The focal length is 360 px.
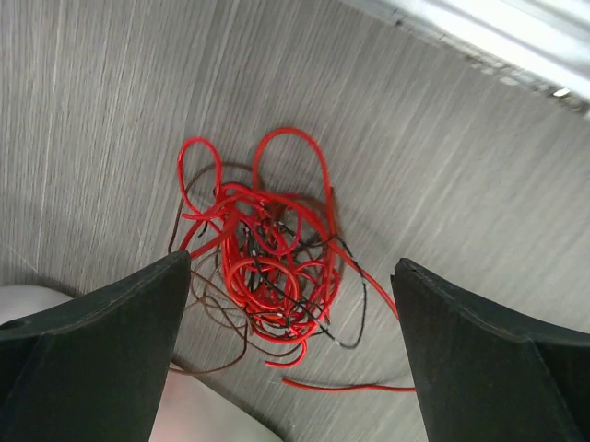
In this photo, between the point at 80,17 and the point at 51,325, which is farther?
the point at 80,17

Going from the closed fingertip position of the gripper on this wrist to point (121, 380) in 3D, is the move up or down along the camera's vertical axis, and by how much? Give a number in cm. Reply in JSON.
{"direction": "down", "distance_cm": 2.4}

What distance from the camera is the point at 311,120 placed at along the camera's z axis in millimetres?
208

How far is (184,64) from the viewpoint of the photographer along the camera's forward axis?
205mm

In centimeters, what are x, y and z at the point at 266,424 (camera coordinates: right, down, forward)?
(-2.5, 17.3, 30.4)

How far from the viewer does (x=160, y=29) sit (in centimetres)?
19.9

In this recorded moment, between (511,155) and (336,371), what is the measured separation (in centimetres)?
19.1

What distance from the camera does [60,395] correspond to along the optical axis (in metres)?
0.069

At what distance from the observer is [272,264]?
0.222m

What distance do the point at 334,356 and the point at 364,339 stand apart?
1.09 inches

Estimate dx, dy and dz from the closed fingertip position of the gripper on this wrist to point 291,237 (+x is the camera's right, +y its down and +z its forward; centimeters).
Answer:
(0.0, -0.7, 8.4)

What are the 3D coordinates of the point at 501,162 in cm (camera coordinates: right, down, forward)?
(11.7, -3.3, 20.3)

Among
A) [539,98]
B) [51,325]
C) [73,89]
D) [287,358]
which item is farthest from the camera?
[287,358]

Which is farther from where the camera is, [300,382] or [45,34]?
[300,382]

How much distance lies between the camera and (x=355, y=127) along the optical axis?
0.677 feet

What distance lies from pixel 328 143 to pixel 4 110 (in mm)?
207

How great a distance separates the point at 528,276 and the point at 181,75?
0.246m

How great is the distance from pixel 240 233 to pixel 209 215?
0.072ft

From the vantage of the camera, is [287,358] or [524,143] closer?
[524,143]

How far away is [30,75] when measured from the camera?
0.218 metres

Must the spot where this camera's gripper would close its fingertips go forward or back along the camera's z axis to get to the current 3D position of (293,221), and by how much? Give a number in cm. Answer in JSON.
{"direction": "forward", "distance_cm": 7.9}

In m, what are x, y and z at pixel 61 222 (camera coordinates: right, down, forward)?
(-0.167, 0.001, 0.254)

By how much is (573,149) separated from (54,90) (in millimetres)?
304

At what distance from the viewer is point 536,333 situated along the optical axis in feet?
0.232

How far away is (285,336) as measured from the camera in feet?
0.808

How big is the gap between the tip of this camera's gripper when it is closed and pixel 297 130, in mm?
91

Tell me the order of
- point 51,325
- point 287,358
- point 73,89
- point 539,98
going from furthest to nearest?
point 287,358, point 73,89, point 539,98, point 51,325
